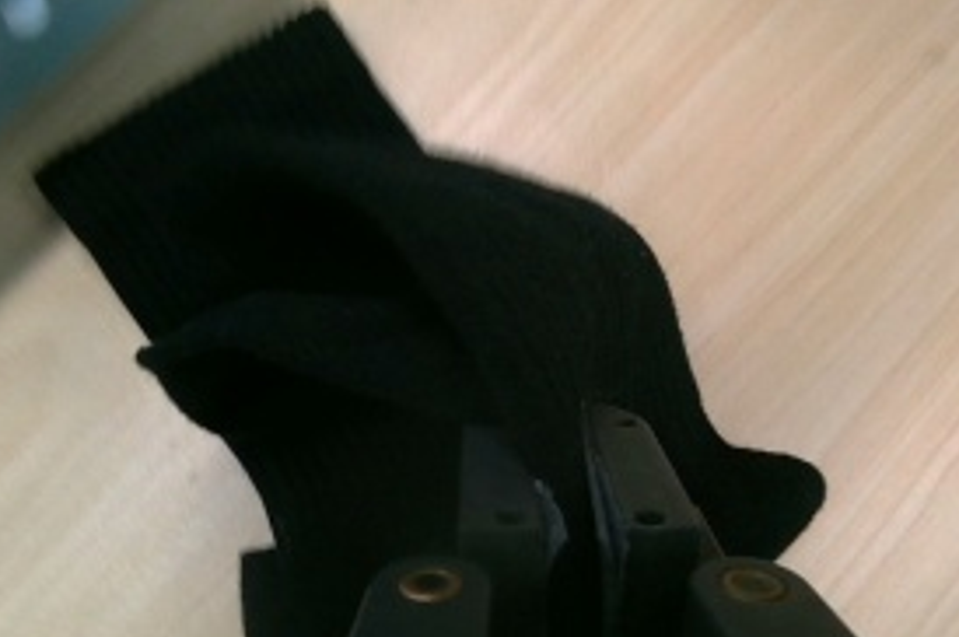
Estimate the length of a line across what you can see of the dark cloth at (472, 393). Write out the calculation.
Physical size ≈ 11.5 cm
Opposite edges: (243, 566), (654, 257)
Size in pixels = √((654 - 243)² + (566 - 257)²) = 514 px
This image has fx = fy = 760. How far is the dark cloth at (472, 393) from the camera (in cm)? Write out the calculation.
Distance = focal length · physical size / size in pixels = 760 · 11.5 / 514 = 17.0 cm
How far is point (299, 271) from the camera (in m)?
0.166
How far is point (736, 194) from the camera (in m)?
0.183
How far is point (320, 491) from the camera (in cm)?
16.5
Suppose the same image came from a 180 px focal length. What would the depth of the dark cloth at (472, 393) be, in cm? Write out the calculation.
Distance = focal length · physical size / size in pixels = 180 · 11.5 / 514 = 4.0 cm
